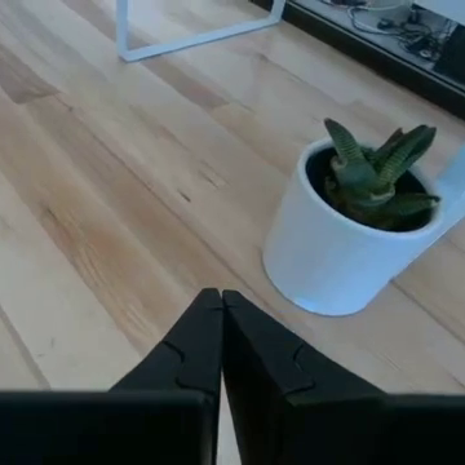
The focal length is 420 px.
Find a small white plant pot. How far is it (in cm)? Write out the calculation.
Location: (333, 258)
Opposite edges: (282, 203), (396, 273)
Size in the image = sqrt((396 - 282)**2 + (273 - 203)**2) = 134 px
Real size ~ 6.8 cm
Distance = focal length * real size / size in the image = 420 * 6.8 / 134 = 21.3 cm
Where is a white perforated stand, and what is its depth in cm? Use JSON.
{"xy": [242, 27], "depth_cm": 48.0}
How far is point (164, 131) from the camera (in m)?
0.336
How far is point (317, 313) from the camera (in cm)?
24.0
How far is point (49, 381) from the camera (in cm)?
19.7
